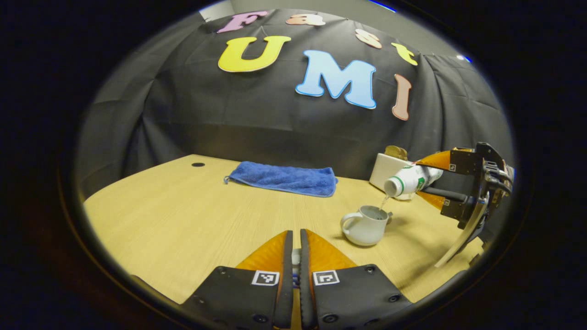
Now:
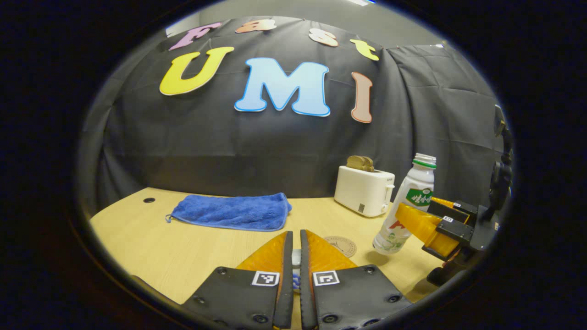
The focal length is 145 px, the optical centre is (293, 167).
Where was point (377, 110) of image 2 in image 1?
[413, 110]
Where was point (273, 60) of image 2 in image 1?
[328, 54]
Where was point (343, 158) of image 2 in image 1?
[381, 147]
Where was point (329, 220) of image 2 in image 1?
[366, 195]
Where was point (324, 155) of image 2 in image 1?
[367, 141]
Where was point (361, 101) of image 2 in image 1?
[401, 101]
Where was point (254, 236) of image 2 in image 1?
[309, 200]
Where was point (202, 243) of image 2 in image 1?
[263, 200]
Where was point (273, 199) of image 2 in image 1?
[322, 172]
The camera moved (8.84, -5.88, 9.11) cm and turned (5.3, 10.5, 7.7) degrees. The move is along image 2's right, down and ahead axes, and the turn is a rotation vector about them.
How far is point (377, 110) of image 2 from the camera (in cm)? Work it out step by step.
In image 1: (413, 110)
Lens distortion: too large to triangulate
Depth by eye ≈ 65.9 cm
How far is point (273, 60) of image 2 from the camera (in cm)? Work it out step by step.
In image 1: (328, 54)
Lens distortion: too large to triangulate
Depth by eye ≈ 50.7 cm
